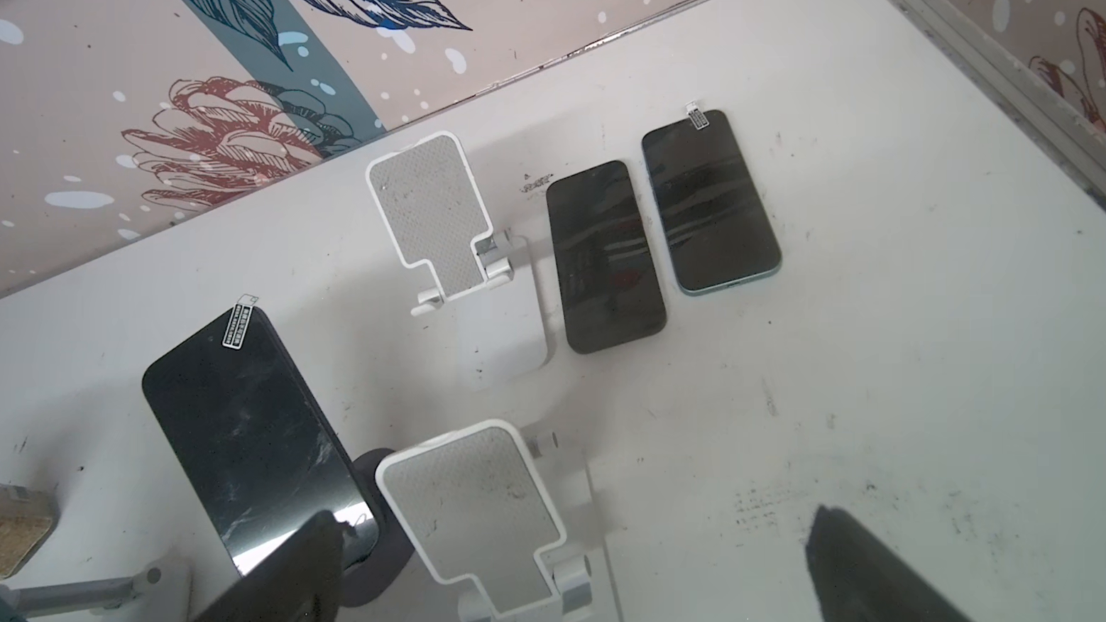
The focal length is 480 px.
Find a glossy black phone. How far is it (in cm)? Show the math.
Position in the image: (605, 265)
Opposite edges: (556, 268), (647, 244)
Size in the image = √((647 − 556)² + (268 − 244)²) = 94 px
Actual size ≈ 7.1 cm
Depth = focal length × actual size / size in the image = 480 × 7.1 / 94 = 36.3 cm
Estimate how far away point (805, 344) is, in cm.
29.3
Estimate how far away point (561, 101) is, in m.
0.47
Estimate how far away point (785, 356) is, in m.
0.29
